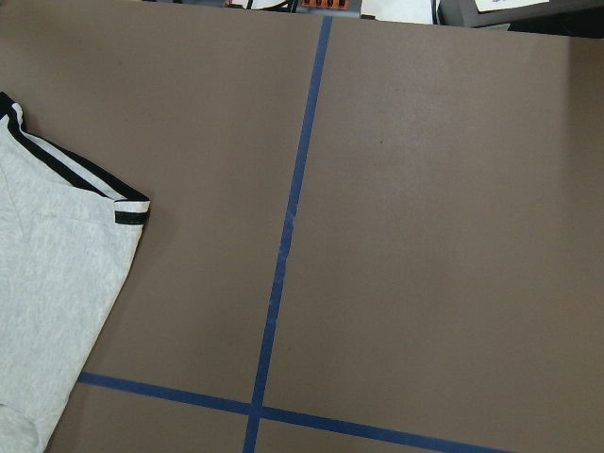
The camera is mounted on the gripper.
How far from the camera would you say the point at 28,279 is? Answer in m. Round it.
Looks like 0.43 m.
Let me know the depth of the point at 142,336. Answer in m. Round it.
0.41 m.
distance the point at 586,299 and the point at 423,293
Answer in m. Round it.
0.14 m or so.
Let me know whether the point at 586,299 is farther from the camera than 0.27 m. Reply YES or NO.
YES
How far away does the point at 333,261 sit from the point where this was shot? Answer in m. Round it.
The camera is 0.41 m from the point at 333,261.
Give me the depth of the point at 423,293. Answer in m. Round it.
It's roughly 0.40 m from the lens.
